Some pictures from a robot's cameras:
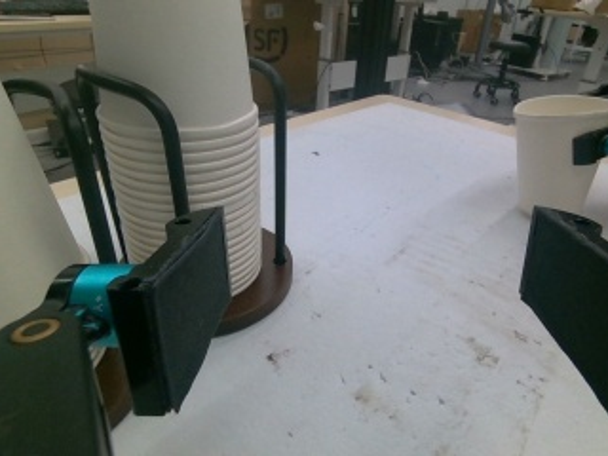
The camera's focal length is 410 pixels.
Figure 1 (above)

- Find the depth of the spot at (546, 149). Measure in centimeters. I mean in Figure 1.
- Around 32.0 cm
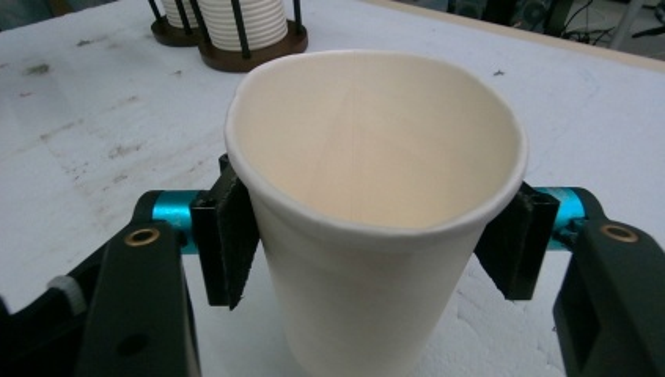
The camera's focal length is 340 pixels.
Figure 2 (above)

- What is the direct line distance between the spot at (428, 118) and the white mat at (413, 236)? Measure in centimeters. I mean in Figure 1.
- Around 33.7 cm
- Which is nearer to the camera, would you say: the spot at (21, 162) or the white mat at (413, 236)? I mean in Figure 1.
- The spot at (21, 162)
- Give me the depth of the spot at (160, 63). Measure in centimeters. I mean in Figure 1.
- Around 17.1 cm
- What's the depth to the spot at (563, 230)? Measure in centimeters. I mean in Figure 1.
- Around 8.3 cm
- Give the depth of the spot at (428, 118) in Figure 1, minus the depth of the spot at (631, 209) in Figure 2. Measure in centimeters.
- 42.5 cm
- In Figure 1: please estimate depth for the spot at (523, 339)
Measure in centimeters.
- Around 23.3 cm
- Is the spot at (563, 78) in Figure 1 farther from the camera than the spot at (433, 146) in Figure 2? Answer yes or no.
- Yes
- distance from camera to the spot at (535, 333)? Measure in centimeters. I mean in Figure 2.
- Around 13.4 cm
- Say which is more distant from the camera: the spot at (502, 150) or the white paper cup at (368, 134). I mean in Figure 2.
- The white paper cup at (368, 134)
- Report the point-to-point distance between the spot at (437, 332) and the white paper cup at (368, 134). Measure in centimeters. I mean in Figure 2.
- Around 8.6 cm
